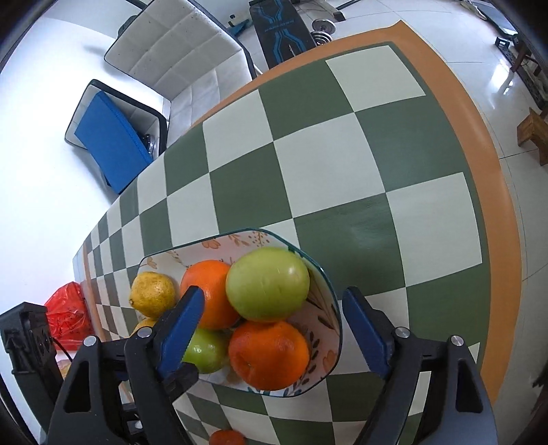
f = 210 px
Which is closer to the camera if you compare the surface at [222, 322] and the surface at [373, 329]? the surface at [373, 329]
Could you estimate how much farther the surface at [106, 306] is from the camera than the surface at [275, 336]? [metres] roughly 0.251 meters
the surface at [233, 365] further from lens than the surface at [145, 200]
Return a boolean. false
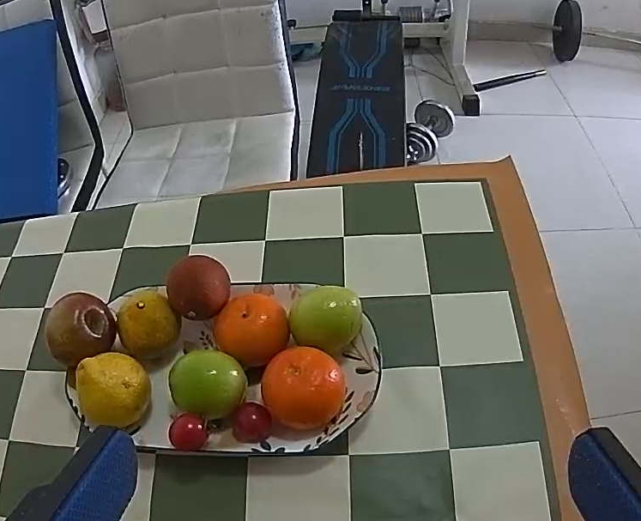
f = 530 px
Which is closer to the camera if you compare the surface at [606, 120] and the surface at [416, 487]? the surface at [416, 487]
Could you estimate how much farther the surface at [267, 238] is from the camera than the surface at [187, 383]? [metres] roughly 0.156 meters
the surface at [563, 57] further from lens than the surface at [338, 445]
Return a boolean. true
